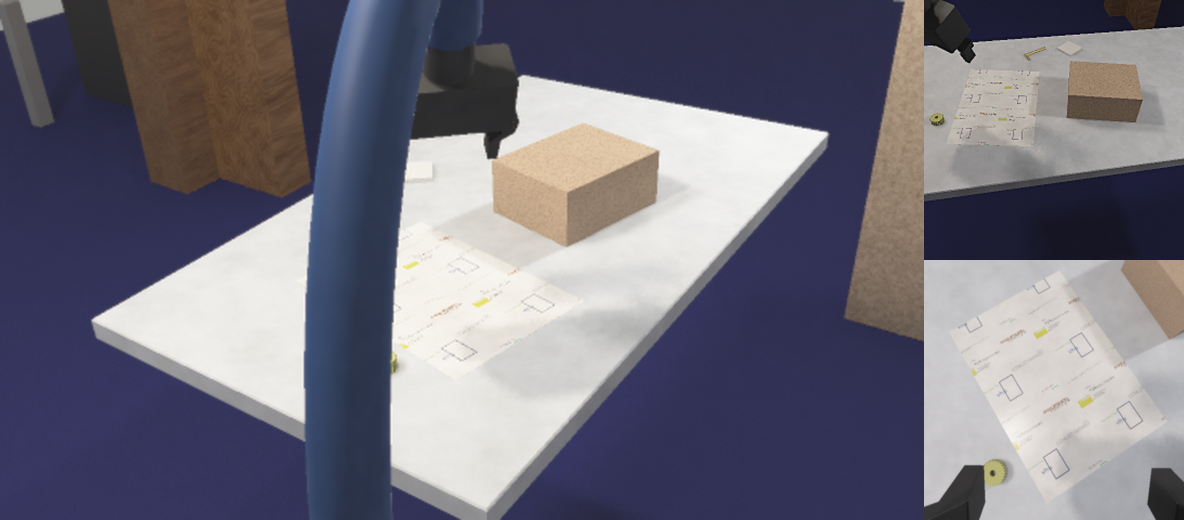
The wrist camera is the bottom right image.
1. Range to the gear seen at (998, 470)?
33.4 cm
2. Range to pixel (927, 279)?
38.9 cm
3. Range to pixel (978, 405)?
36.1 cm
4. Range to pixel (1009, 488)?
34.6 cm
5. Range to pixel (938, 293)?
38.6 cm
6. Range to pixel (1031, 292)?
38.8 cm
